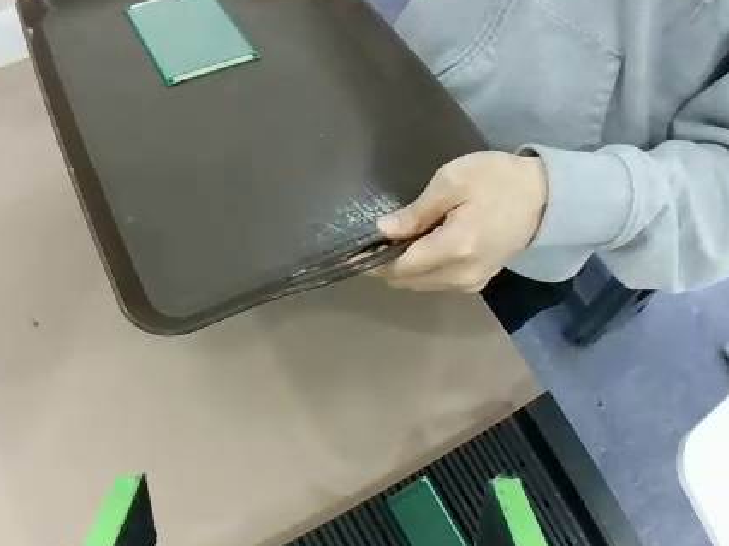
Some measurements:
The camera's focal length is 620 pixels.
1. Tell me the distance between pixel (185, 266) and pixel (35, 187). In centimeters, please.
34.6 centimetres
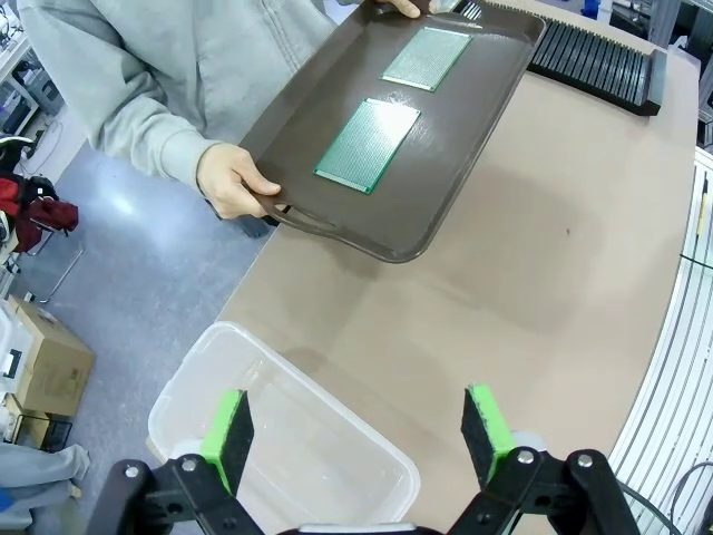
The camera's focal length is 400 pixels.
2. Tell me the distance between pixel (211, 311) and pixel (609, 433). In centimeters, please.
149.2 centimetres
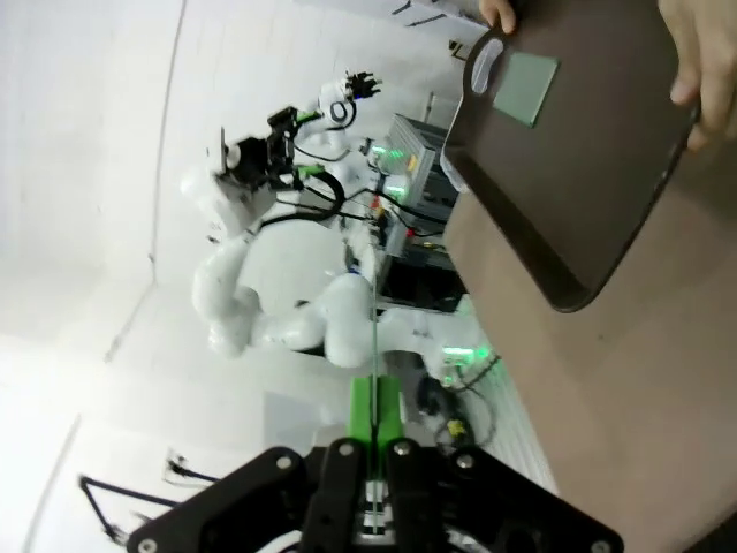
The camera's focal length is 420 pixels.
3. Tell me the distance between pixel (600, 153) and pixel (433, 368). In centimeters, please.
86.7 centimetres
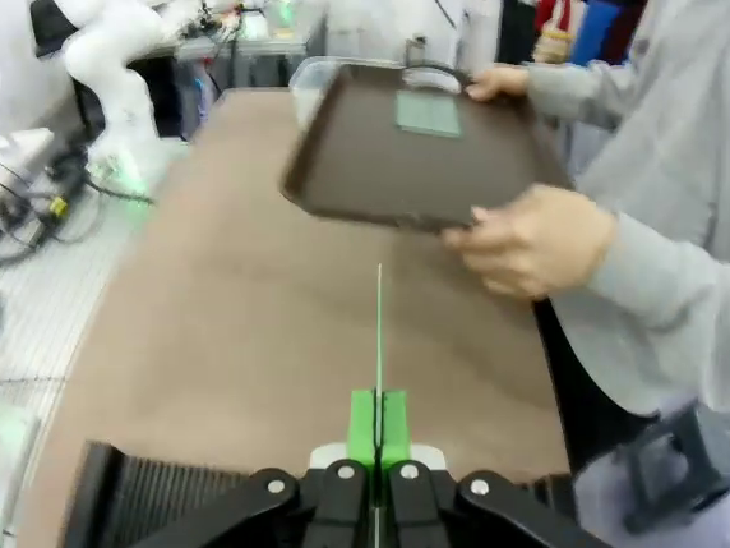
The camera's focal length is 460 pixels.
4. Tell me the distance between pixel (444, 215) and pixel (543, 496). In centimeters, please.
28.5 centimetres
